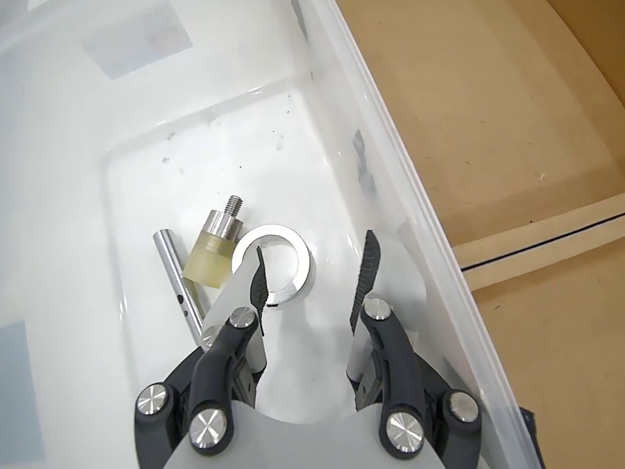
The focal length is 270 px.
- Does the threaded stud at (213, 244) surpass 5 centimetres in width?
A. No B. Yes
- A.
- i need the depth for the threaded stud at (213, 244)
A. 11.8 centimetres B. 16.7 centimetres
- B.
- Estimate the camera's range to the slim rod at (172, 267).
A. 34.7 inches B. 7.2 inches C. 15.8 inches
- B.
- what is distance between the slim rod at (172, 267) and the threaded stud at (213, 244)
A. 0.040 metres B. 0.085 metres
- A.
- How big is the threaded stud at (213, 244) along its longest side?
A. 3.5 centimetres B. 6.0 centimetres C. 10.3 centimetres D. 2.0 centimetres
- B.
